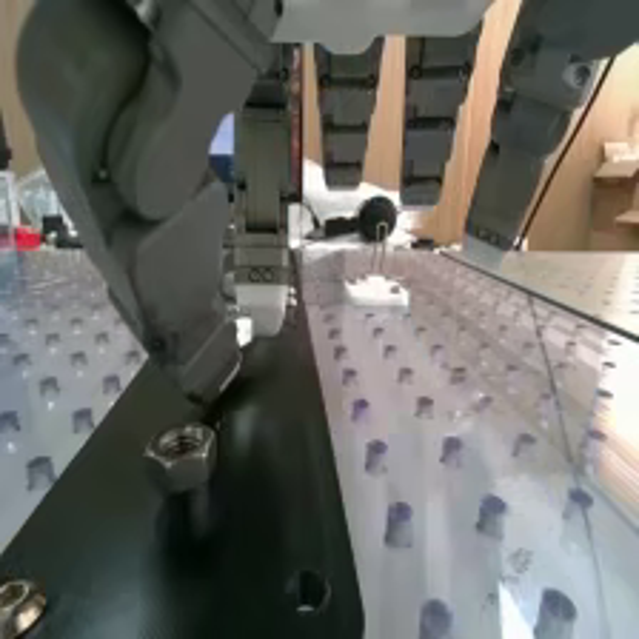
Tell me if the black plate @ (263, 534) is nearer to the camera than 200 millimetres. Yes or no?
yes
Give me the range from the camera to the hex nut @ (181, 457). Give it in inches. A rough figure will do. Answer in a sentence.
The estimated depth of the hex nut @ (181, 457) from the camera is 3 inches.
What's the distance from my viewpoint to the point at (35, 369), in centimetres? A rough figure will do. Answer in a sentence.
Relative to the camera, the point at (35, 369) sits at a depth of 17 centimetres.
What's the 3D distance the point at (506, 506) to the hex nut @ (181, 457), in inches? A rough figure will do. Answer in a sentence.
The distance from the point at (506, 506) to the hex nut @ (181, 457) is 3 inches.
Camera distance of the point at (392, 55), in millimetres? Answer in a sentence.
In camera coordinates, the point at (392, 55) has a depth of 2528 millimetres.
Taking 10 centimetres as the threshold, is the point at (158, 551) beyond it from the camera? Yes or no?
no
